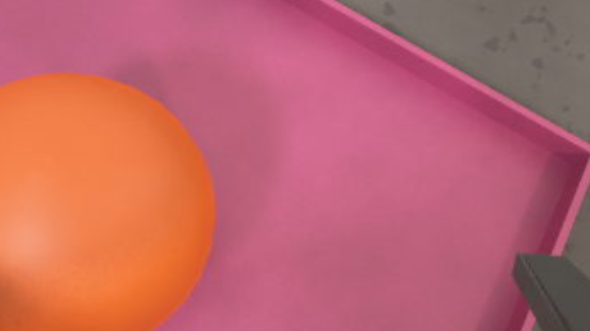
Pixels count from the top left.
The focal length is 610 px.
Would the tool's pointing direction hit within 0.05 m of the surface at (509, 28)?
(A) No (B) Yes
A
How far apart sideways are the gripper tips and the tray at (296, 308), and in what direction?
Right: 0.015 m.
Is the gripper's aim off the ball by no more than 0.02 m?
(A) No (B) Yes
A
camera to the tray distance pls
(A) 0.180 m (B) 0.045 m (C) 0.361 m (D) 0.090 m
A
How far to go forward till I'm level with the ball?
0.007 m.
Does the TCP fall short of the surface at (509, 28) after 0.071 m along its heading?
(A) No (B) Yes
B
